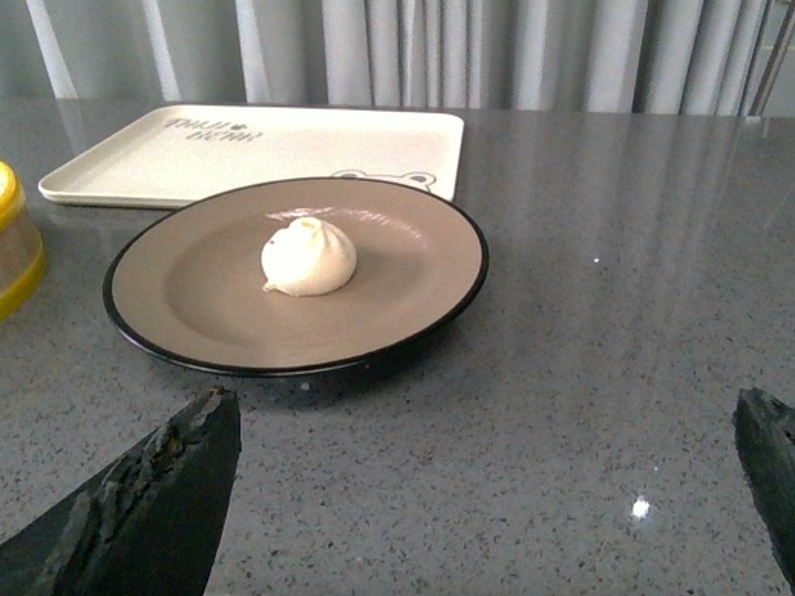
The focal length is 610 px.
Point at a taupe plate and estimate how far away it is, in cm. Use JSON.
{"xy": [184, 298], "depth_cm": 36.0}
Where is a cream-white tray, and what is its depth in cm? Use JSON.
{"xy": [181, 153], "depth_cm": 65.1}
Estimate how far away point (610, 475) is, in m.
0.285
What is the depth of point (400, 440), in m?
0.305
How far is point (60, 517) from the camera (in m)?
0.069
